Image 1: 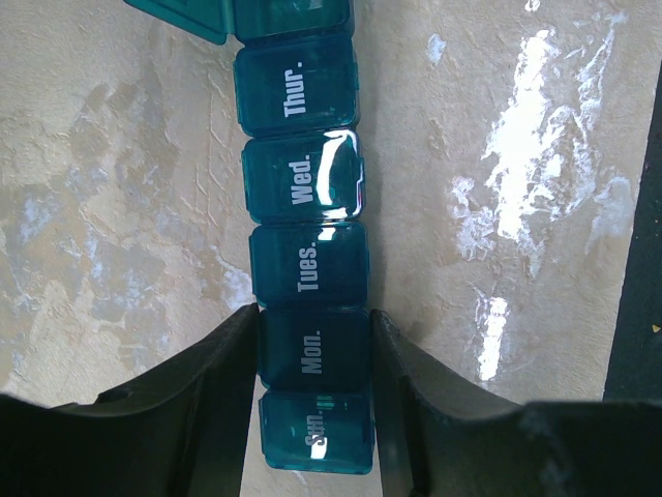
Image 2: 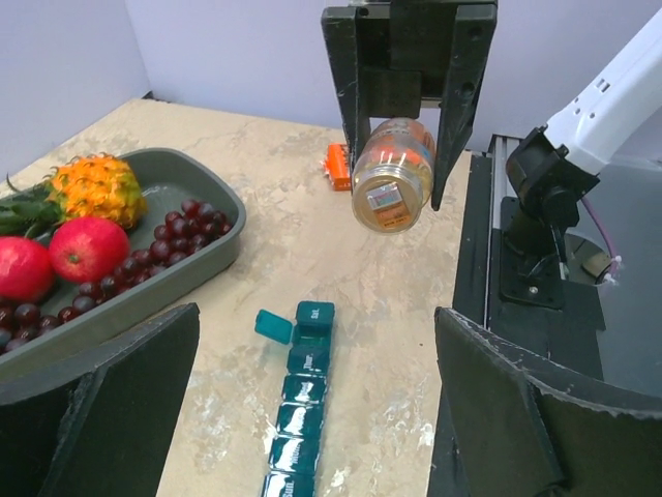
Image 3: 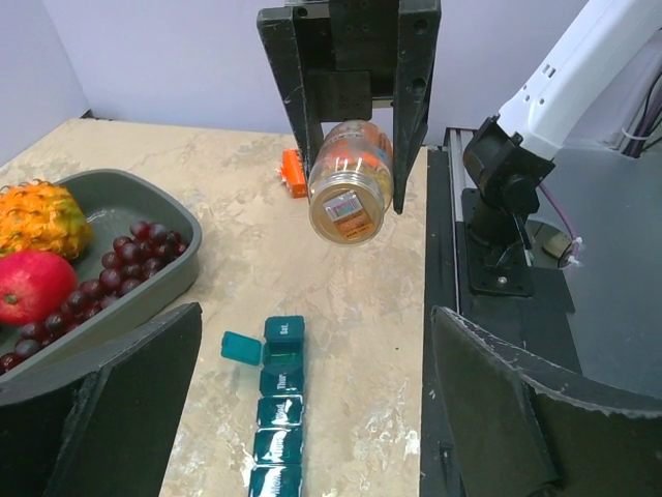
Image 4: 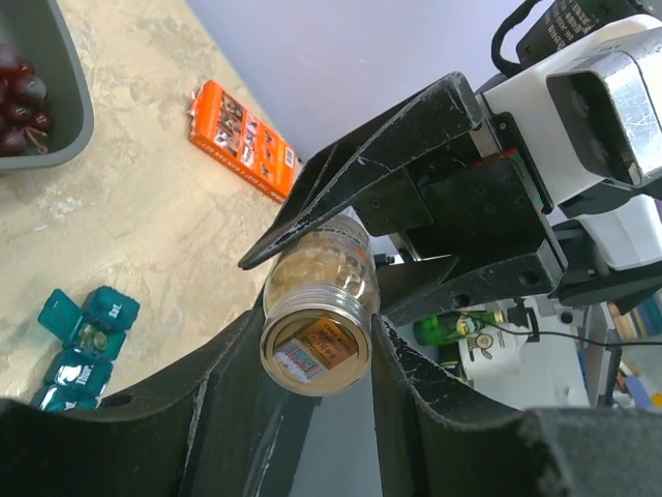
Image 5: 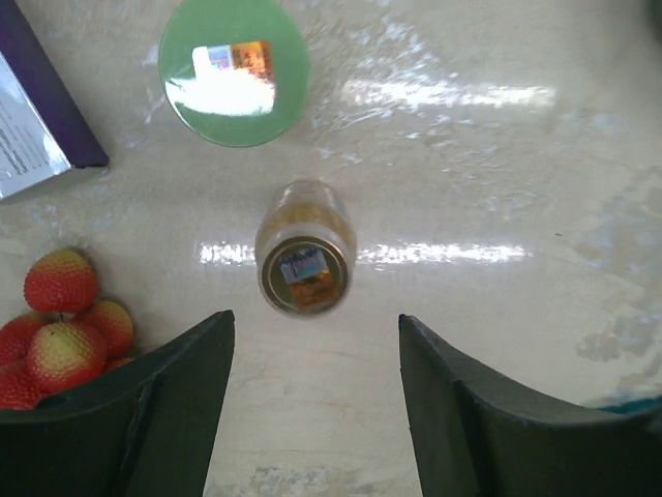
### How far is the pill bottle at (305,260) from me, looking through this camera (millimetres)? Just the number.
167

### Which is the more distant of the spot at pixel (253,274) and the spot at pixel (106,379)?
spot at pixel (253,274)

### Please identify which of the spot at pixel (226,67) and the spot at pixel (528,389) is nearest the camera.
spot at pixel (528,389)

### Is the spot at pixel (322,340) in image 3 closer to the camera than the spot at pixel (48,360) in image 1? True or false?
False

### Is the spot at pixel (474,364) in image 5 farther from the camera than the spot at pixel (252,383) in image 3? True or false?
False

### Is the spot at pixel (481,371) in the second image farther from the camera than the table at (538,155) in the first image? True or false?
False

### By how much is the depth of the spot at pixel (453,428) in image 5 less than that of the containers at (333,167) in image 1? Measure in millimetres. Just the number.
45

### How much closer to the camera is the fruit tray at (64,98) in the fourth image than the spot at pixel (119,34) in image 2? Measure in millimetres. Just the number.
447

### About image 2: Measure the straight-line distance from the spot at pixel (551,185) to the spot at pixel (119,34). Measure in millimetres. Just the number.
829

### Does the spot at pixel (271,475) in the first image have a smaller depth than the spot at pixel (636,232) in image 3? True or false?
True

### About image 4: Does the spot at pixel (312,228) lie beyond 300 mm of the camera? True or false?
False

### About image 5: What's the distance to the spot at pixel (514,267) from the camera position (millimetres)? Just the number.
276

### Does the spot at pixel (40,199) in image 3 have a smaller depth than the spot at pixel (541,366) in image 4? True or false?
True

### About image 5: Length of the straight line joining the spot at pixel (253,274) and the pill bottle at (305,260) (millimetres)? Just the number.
111

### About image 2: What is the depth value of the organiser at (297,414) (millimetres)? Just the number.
349

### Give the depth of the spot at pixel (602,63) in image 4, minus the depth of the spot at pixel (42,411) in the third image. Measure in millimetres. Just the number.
50

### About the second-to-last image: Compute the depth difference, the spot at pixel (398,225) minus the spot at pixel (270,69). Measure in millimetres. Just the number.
-444

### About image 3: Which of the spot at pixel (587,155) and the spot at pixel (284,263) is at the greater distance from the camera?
spot at pixel (587,155)

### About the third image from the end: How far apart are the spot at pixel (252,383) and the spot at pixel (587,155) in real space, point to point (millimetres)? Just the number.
641

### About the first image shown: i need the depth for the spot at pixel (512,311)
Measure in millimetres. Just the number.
146

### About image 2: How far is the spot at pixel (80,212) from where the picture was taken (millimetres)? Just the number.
469

